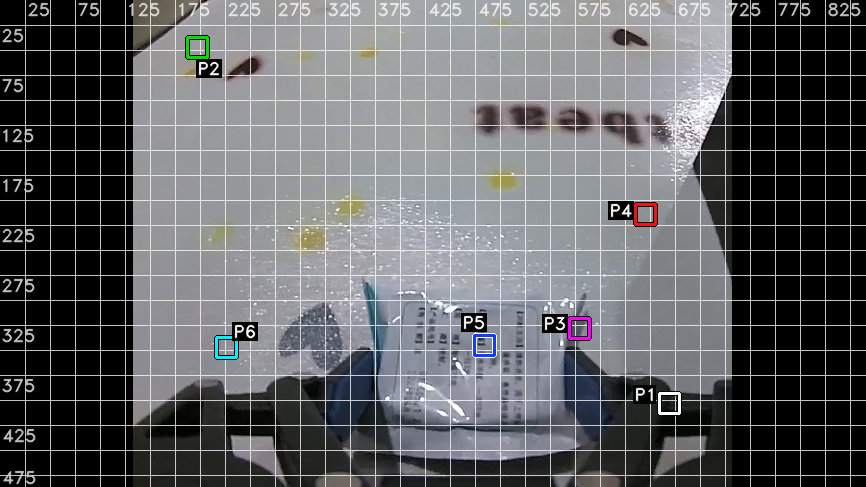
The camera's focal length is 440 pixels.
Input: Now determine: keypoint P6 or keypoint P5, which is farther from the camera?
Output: Keypoint P6 sits farther back.
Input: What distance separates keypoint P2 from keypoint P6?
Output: I'd say 31.1 cm.
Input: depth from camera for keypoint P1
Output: Keypoint P1 sits about 7.8 cm away.
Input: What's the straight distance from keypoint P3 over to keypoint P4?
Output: Around 7.2 cm, point to point.
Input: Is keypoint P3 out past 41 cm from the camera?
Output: no
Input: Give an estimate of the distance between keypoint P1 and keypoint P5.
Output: Somewhere around 6.5 cm.
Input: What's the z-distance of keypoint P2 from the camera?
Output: The depth is 34.5 cm.
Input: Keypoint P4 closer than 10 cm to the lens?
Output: no
